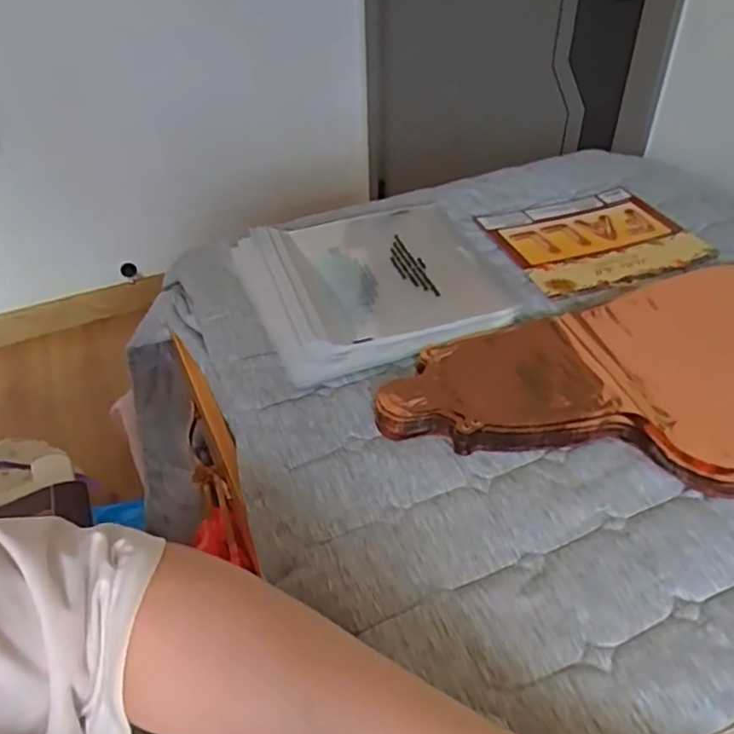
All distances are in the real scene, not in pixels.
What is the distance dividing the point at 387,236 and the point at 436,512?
349 mm

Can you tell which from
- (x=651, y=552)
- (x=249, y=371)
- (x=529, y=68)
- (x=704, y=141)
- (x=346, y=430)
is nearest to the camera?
(x=651, y=552)

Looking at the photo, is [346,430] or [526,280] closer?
[346,430]

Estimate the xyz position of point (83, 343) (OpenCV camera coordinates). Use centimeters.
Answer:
(-71.8, -5.8, 166.0)

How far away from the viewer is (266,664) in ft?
1.085

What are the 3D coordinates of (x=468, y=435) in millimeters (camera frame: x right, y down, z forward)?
(73, 49, 467)

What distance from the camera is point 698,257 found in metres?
0.648

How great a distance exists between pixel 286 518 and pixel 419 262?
29.7cm

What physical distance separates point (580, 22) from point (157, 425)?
0.943m

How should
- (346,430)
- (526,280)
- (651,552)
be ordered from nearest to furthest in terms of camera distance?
(651,552), (346,430), (526,280)

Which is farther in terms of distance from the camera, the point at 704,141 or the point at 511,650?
the point at 704,141

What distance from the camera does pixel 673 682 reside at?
34.1 centimetres

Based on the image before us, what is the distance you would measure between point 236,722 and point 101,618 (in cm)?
8.6

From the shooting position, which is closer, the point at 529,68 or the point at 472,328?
the point at 472,328

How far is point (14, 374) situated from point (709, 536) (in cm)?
163.9

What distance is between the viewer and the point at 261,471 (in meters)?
0.471

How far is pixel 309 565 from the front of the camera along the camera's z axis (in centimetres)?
41.4

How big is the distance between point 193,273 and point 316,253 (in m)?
0.124

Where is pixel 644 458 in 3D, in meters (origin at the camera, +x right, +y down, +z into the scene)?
(0.196, 0.065, 0.456)

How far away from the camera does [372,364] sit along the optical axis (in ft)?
1.750

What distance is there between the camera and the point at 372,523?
0.424 meters

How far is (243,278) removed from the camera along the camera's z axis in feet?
1.972

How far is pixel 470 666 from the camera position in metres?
0.350
